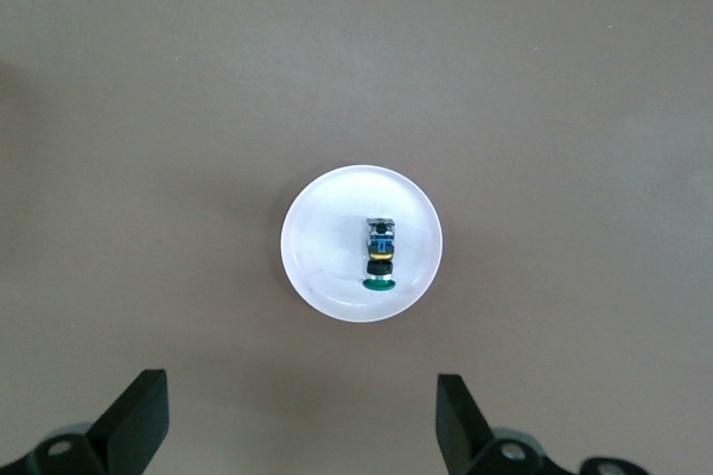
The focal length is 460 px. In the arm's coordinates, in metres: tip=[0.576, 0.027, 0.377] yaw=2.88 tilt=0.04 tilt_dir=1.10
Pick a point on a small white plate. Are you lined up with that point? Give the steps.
Small white plate: pixel (324, 235)
Spot straight below the gripper: (326, 218)
Error right in the picture ≈ -0.003 m
Error up in the picture ≈ -0.020 m
Picture right, in the arm's axes = (cos(yaw), sin(yaw)) = (cos(2.88), sin(2.88)) = (-0.966, 0.259)
Picture up, in the arm's axes = (-sin(yaw), cos(yaw)) = (-0.259, -0.966)
Move = error right × picture right + error up × picture up = -0.003 × (-0.966, 0.259) + (-0.020) × (-0.259, -0.966) = (0.008, 0.019) m
Target = tip + move = (0.576, 0.027) + (0.008, 0.019) = (0.584, 0.046) m
Distance to move = √(0.008² + 0.019²) = 0.021 m
Lined up (within 0.02 m)? 0.021 ≥ 0.02, so no
